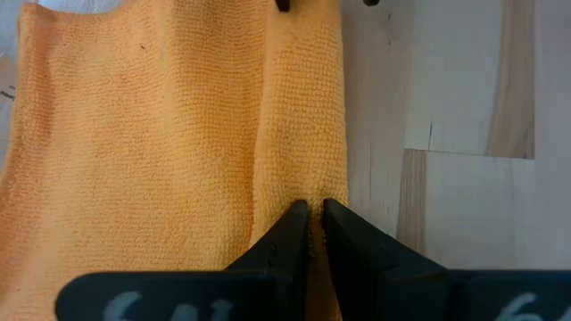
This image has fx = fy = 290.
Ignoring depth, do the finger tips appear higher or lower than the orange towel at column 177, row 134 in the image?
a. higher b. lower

b

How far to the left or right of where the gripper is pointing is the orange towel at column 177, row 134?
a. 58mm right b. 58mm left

b

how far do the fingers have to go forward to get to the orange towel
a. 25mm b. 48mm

a

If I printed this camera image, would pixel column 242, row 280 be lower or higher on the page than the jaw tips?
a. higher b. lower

b

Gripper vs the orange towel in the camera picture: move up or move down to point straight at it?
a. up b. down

a

